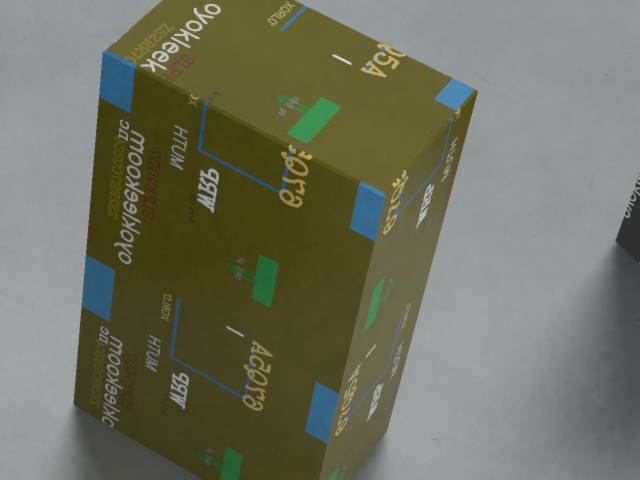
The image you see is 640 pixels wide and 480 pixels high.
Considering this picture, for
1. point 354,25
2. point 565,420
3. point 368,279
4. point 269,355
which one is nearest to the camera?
point 368,279

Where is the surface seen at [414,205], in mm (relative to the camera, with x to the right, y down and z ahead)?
(28, -10, 584)

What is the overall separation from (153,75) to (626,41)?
1.188ft

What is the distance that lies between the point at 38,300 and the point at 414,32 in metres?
0.230

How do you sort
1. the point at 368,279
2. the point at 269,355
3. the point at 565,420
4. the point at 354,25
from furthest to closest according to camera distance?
the point at 354,25 → the point at 565,420 → the point at 269,355 → the point at 368,279

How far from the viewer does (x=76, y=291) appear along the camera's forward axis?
0.730 metres

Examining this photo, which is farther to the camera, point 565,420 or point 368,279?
point 565,420

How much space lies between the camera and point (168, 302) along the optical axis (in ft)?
2.065

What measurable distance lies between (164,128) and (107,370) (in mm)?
120

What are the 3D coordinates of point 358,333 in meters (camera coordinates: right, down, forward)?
(0.012, 0.028, 0.597)

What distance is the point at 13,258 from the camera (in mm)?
737

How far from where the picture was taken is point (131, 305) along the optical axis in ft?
2.101

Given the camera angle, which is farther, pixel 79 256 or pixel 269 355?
pixel 79 256

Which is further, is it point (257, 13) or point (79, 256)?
point (79, 256)

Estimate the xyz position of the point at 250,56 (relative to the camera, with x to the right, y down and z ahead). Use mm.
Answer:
(-21, -54, 582)

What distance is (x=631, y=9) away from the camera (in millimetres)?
896

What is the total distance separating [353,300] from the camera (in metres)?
0.582

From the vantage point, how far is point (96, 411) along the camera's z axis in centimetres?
68.7

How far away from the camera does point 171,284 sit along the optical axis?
0.623 m

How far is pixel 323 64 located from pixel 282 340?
88 mm

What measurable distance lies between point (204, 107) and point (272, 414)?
118mm

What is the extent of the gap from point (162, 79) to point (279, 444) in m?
0.138

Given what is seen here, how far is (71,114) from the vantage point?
79.6cm
